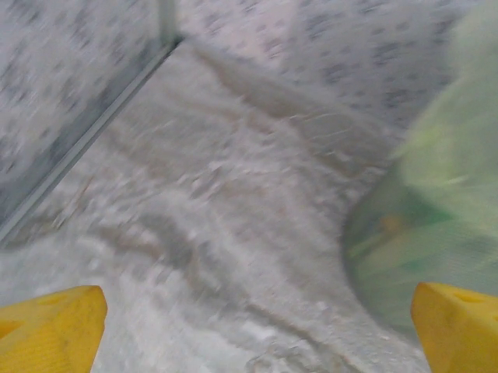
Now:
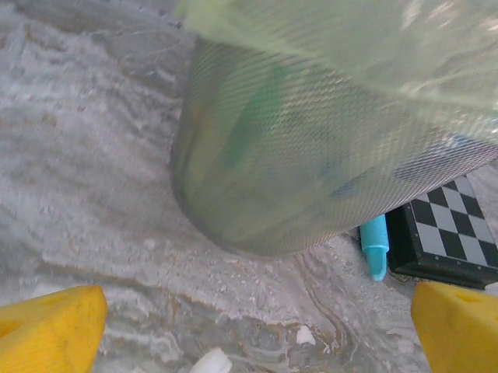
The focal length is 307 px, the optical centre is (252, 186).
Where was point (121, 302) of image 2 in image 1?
[298, 349]
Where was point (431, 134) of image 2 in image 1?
out of view
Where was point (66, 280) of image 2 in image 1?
[263, 321]
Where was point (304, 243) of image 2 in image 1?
hidden
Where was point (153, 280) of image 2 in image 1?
[321, 337]
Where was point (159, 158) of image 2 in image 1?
[333, 232]
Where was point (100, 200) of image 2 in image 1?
[289, 261]
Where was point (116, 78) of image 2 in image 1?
[304, 157]
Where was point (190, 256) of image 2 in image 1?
[350, 323]
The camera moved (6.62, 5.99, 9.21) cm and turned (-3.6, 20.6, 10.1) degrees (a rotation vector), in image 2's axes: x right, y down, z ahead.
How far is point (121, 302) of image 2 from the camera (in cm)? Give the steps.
Same point in image 1: (298, 349)
Lens distortion: small
Corrected for the turn = (298, 349) rotated by (3.6, -20.6, -10.1) degrees = (213, 324)
Parallax in x = 213 - 121 = 92 px
Pixels from centre = 213 - 252 = -39 px
Depth = (focal length × move right - pixels from centre × move ahead) / parallax = (307 × 6.62 - (-39) × 9.21) / 92 = (2032.34 - (-359.19)) / 92 = 2391.53 / 92 = 26.0 cm
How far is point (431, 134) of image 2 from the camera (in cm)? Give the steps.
Same point in image 1: out of view, so can't triangulate
Depth ≈ 14.3 cm
